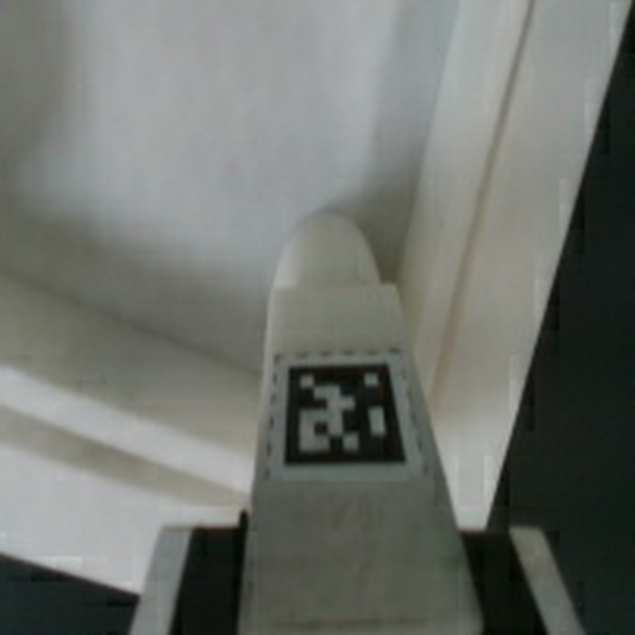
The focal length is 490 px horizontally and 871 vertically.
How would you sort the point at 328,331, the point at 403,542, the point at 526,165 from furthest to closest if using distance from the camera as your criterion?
the point at 526,165, the point at 328,331, the point at 403,542

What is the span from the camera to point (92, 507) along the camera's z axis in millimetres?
138

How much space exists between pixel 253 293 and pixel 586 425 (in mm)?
115

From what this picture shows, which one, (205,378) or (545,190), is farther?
(205,378)

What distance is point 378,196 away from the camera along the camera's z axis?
0.485 ft

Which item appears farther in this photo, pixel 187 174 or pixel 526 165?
pixel 187 174

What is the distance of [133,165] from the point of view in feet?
0.470

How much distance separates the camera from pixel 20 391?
13.2 centimetres

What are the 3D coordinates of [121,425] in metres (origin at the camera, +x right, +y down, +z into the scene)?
(-0.053, 0.016, 0.133)

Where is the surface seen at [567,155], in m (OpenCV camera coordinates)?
(0.059, -0.022, 0.118)

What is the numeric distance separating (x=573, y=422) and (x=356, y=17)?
0.349 ft

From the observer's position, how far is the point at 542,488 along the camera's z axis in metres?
0.176

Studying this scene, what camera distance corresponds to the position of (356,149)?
0.144m

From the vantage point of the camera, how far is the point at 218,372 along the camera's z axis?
0.154 metres

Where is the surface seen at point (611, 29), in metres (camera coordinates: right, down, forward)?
(0.066, -0.036, 0.112)

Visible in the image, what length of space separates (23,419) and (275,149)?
0.080m

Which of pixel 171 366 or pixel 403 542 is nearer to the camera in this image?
pixel 403 542

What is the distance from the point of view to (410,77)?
140 millimetres

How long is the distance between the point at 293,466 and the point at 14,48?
0.112m

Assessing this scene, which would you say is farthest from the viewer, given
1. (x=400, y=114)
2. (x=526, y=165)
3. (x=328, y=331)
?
(x=400, y=114)

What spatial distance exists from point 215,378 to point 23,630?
0.326 ft

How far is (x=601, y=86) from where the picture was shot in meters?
0.115
